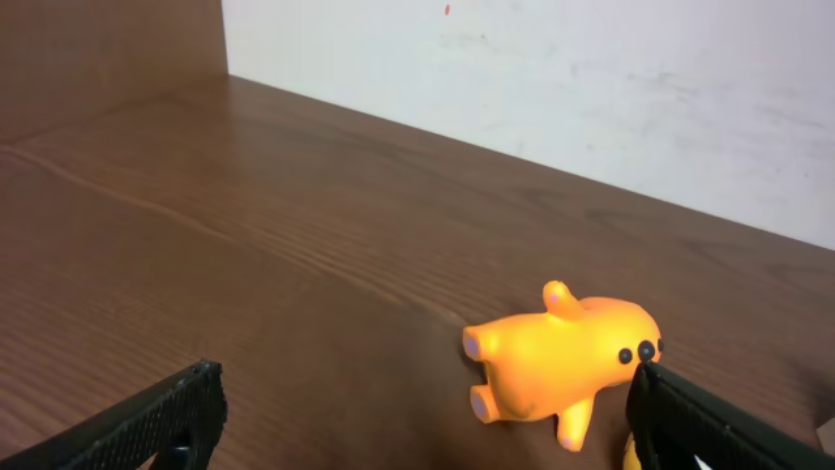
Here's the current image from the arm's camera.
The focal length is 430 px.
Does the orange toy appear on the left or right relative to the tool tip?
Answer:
Right
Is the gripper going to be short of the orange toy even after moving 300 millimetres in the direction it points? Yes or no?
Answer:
No
